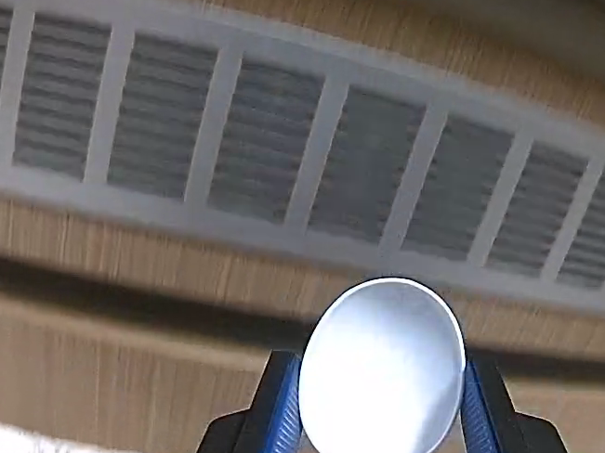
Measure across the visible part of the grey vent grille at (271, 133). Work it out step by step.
Actual size ≈ 7.9 cm
Edge pixels: (245, 248), (296, 29)
Size in the image = √((296 − 245)² + (248 − 29)²) = 225 px
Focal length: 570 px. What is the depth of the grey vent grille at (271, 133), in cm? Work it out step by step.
Depth = focal length × actual size ÷ size in the image = 570 × 7.9 ÷ 225 = 20.0 cm
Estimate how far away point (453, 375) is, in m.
0.127
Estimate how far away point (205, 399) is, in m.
0.230
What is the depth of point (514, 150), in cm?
21.3
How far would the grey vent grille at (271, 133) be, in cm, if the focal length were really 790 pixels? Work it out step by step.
Depth = focal length × actual size ÷ size in the image = 790 × 7.9 ÷ 225 = 27.7 cm
